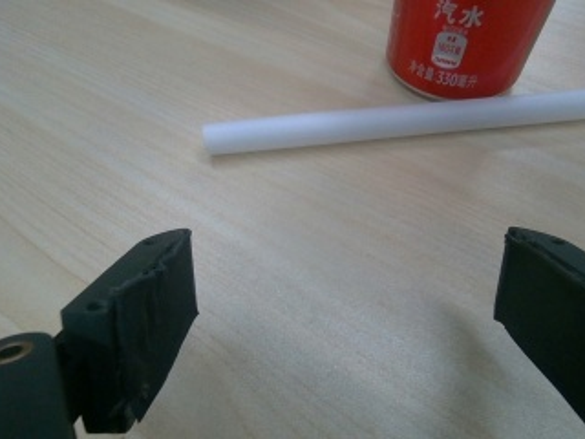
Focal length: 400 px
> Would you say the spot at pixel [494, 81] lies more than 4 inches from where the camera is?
Yes
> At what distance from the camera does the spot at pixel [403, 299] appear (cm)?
11.8 centimeters
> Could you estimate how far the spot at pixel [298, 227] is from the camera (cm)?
13.4 centimeters
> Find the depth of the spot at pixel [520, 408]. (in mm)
100 millimeters
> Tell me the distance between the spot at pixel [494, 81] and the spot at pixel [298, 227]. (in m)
0.096 meters
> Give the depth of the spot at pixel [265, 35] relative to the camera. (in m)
0.194 meters
